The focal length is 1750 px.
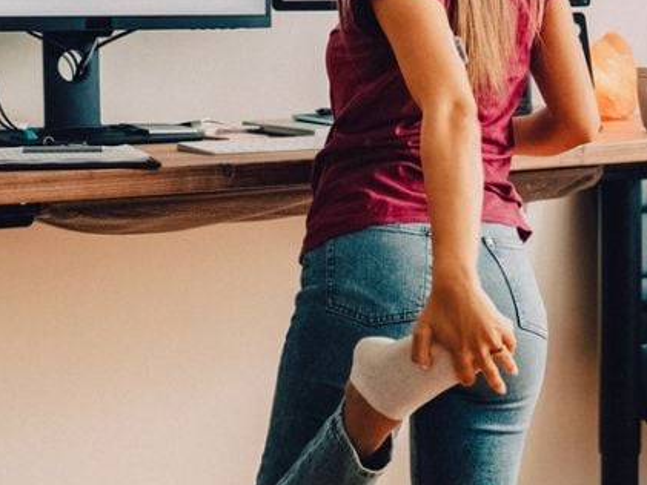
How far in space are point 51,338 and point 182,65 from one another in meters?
0.48

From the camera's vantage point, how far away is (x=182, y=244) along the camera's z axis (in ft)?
9.29

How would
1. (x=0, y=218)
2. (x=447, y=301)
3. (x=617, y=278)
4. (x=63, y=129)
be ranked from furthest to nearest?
(x=617, y=278), (x=63, y=129), (x=0, y=218), (x=447, y=301)

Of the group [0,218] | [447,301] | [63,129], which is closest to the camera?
[447,301]

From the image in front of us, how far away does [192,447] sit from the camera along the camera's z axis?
2876mm

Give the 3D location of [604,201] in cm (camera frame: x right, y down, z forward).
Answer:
(46, -7, 290)

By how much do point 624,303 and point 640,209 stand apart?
157 mm

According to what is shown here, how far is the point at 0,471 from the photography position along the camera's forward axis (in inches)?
106

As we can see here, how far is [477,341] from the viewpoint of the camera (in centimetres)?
171

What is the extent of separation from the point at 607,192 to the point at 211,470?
2.61ft

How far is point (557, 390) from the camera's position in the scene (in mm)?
3239

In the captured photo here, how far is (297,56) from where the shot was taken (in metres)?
2.90

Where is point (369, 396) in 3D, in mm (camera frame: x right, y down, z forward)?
(45, 153, 1749)

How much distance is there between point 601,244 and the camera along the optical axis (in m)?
3.04

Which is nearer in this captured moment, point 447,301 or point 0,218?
point 447,301

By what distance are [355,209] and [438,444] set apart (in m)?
0.30

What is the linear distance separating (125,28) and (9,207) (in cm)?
49

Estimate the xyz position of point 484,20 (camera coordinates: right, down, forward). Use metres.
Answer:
(0.17, -0.24, 1.88)

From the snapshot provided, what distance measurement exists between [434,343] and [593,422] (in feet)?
5.39

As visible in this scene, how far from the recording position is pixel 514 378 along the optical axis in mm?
1909

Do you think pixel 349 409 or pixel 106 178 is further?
pixel 106 178

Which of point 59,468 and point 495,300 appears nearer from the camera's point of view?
point 495,300

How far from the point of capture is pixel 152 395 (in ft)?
9.28
